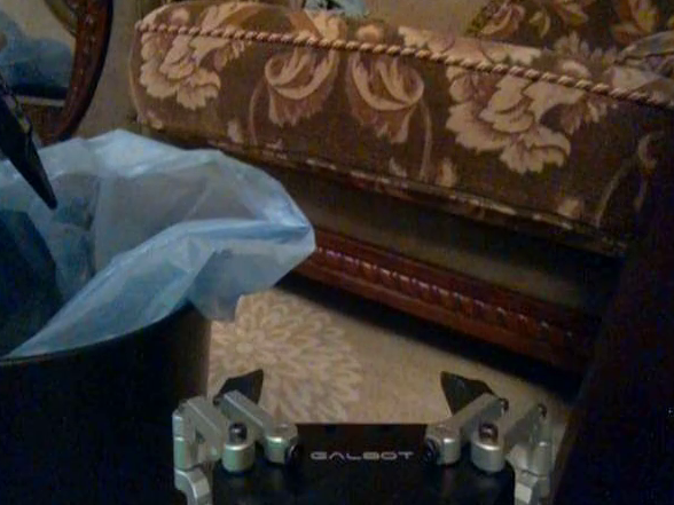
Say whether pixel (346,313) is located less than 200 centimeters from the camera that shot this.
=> yes
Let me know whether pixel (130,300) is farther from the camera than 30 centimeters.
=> no
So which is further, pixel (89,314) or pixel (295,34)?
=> pixel (295,34)
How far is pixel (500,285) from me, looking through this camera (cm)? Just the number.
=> 72.2
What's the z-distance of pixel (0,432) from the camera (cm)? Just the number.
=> 18.2
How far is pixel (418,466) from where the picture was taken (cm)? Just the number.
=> 12.5
